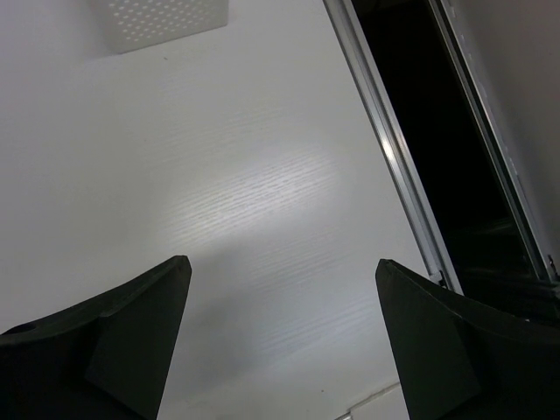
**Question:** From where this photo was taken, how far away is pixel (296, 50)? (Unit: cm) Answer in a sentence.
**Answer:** Its depth is about 37.3 centimeters.

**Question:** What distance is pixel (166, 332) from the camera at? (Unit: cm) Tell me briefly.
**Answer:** Looks like 11.9 centimeters.

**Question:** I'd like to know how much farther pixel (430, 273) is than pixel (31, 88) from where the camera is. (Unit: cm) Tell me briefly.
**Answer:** Around 6.8 centimeters, I think.

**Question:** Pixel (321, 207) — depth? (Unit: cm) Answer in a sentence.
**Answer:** It's 36.8 centimeters away.

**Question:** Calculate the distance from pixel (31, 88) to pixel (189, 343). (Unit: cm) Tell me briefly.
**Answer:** Somewhere around 28.6 centimeters.

